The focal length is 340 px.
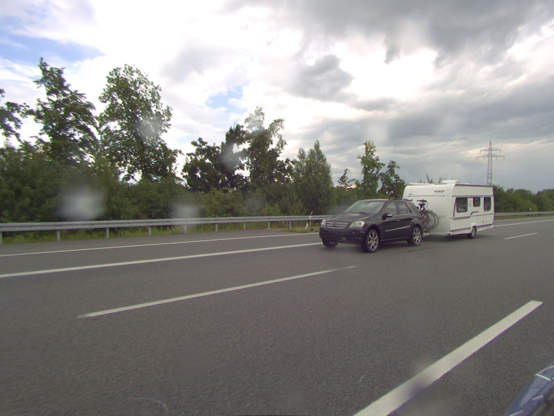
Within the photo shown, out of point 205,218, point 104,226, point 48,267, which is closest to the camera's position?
point 48,267

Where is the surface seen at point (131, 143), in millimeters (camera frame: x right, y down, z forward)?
(-11654, -4956, 27254)

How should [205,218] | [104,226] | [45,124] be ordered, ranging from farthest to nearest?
[45,124], [205,218], [104,226]

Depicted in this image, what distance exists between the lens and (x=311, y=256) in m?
9.84

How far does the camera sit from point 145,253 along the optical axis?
1036cm

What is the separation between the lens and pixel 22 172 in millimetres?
15632

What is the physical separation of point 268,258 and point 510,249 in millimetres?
8528

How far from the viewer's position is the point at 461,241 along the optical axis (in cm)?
1453

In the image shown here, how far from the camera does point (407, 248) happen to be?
459 inches

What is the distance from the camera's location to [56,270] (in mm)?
7495

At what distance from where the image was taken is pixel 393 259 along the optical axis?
949cm

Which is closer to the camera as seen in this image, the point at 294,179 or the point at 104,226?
the point at 104,226

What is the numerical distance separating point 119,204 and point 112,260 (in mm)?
9658

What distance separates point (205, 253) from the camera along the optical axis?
10.3 m

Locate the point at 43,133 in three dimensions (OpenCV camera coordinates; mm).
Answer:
(-16639, -5071, 24141)

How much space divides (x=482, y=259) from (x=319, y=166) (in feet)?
65.6

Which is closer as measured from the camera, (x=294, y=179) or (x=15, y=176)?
(x=15, y=176)

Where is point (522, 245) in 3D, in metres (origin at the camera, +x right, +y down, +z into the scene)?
(9.09, 1.32, 12.93)

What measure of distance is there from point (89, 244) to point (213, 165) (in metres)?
17.9

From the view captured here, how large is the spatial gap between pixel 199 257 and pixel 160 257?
1.05 meters

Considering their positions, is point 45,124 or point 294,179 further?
point 294,179

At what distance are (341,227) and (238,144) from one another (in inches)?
1113

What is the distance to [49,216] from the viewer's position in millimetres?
16350
